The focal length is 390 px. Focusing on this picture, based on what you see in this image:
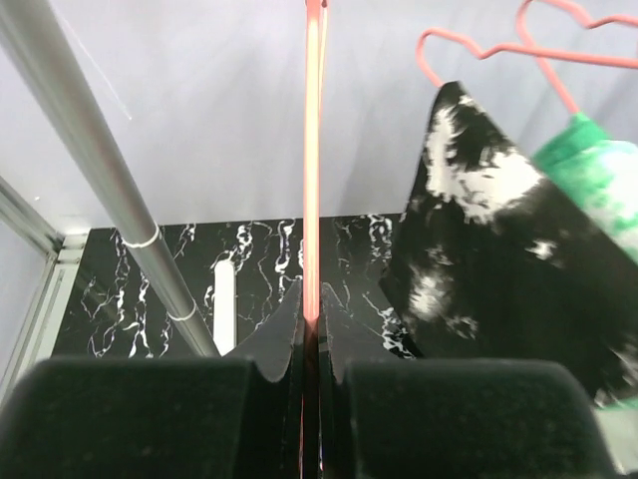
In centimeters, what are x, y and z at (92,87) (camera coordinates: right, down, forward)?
(-26.7, -18.2, 44.9)

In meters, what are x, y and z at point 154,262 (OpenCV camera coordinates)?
(-0.108, 0.013, 0.251)

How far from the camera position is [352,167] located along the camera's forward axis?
23.56 inches

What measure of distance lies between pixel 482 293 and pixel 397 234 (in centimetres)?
11.2

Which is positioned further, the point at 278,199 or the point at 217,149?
the point at 278,199

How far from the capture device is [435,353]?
41.3 cm

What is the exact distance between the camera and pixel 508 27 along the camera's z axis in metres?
0.428

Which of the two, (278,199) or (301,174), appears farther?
(278,199)

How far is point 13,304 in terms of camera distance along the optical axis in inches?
23.66

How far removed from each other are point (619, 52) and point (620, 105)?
9.7 cm

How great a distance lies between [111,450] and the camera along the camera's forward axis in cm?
2.9

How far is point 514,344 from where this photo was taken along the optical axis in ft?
1.027

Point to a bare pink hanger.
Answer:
(313,150)

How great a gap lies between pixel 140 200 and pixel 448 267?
26.8cm

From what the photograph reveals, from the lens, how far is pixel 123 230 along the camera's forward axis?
0.219m

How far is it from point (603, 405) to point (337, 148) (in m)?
0.426

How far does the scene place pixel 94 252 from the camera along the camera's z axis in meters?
0.650

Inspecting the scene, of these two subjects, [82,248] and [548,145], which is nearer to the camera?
[548,145]
